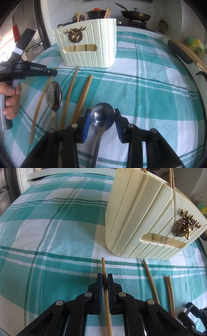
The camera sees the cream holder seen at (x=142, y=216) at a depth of 0.078 m.
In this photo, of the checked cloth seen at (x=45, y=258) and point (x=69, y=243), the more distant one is point (x=69, y=243).
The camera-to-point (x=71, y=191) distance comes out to 0.238 m.
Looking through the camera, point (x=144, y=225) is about 0.087 m away.
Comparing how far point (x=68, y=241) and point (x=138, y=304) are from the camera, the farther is point (x=68, y=241).
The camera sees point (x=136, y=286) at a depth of 0.128 m.
